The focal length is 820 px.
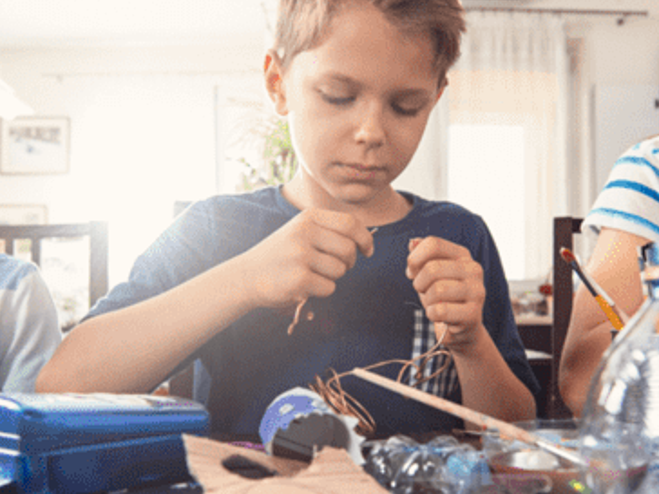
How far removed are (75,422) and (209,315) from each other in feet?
1.24

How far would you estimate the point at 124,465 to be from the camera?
60cm

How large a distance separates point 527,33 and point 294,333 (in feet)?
12.3

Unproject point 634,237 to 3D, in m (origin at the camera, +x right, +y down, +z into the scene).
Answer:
(0.43, -0.01, 1.14)

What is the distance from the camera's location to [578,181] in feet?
14.4

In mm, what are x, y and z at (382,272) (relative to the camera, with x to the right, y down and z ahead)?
(78, 42, 1165)

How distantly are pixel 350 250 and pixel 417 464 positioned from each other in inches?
14.0

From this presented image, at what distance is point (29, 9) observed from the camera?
190 inches

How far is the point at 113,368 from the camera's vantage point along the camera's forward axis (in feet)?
3.21

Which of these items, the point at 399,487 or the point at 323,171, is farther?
the point at 323,171

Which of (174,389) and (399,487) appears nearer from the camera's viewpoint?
(399,487)

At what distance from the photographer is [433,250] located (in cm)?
86

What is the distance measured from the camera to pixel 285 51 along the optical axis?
1.12 meters

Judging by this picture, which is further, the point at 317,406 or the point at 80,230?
the point at 80,230

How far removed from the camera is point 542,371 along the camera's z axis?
88.8 inches

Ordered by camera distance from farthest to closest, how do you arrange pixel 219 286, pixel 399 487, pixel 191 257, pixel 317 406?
pixel 191 257 > pixel 219 286 > pixel 317 406 > pixel 399 487

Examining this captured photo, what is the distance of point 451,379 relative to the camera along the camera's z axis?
1032mm

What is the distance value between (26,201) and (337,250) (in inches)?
190

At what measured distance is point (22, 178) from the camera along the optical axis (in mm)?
5309

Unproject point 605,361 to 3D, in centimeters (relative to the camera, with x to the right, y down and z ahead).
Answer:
(22, 9, 64)

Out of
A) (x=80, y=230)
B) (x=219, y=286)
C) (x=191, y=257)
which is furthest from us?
(x=80, y=230)

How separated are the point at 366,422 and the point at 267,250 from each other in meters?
0.26

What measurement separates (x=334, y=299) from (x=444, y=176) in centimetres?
340
